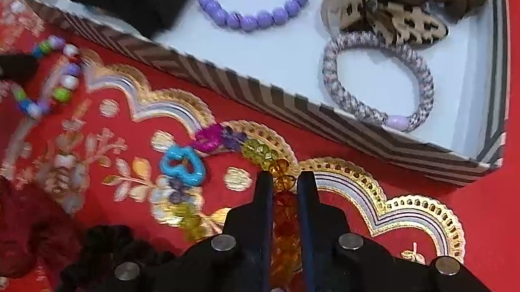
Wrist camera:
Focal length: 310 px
Operator: Which side of the photo, top or bottom, should a crop start from so that the black scrunchie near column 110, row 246 disappears before the blue heart charm?
Robot: bottom
Operator: In top-left-origin pixel coordinates, would checking whether the y of the black scrunchie is below the y of the blue heart charm numerically return true?
Robot: no
